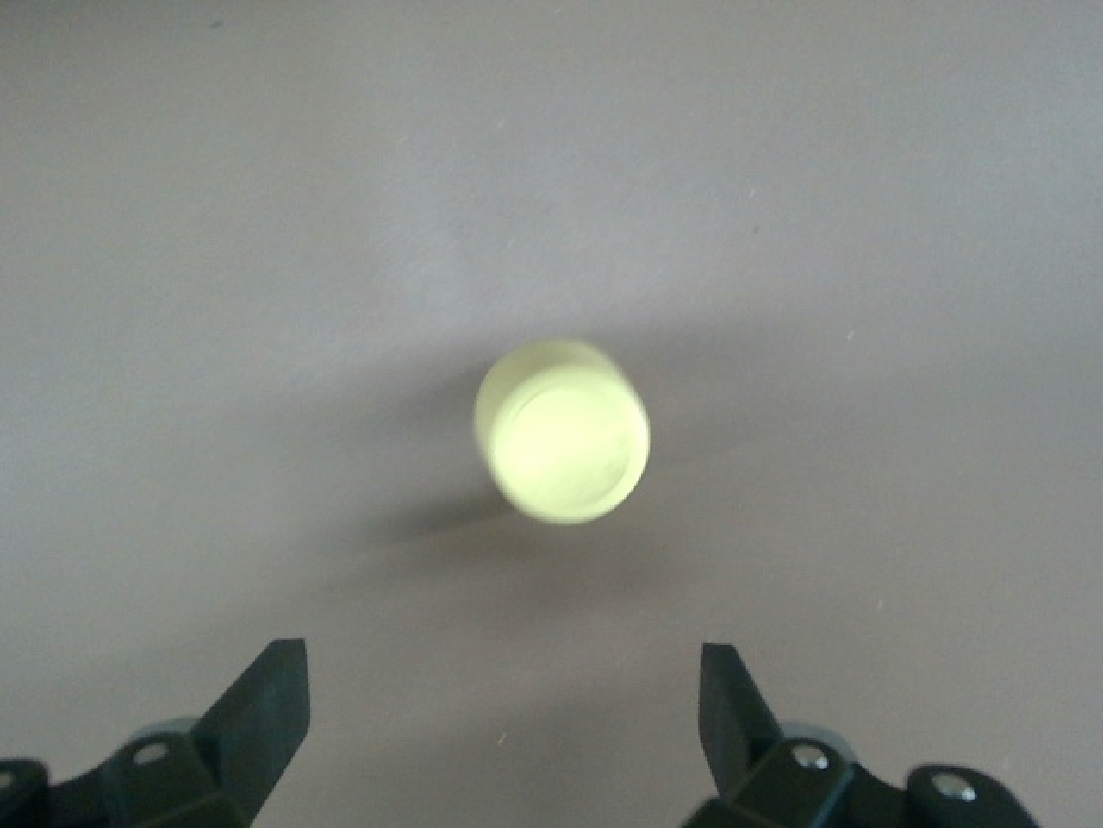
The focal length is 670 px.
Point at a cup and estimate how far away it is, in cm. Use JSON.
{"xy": [567, 433], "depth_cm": 23.7}
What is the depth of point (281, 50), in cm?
29.1
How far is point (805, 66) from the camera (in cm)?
30.6
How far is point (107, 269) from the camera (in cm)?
29.7
